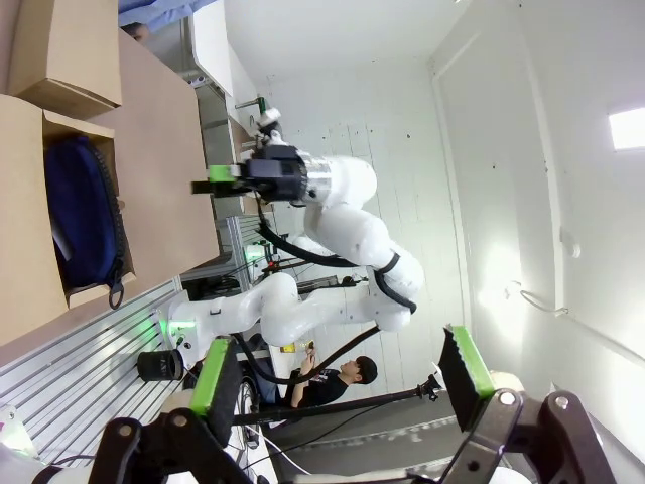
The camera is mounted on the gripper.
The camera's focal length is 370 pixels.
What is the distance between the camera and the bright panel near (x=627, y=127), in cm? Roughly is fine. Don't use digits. one hundred twenty-eight centimetres
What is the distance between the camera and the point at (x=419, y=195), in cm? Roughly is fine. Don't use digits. three hundred sixty-three centimetres
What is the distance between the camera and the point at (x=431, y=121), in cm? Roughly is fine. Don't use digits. three hundred fifty-six centimetres
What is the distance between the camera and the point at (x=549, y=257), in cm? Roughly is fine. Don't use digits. two hundred eighteen centimetres
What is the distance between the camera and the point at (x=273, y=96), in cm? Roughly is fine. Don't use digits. three hundred fifty-two centimetres
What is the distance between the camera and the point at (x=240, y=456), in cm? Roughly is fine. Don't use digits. one hundred seven centimetres
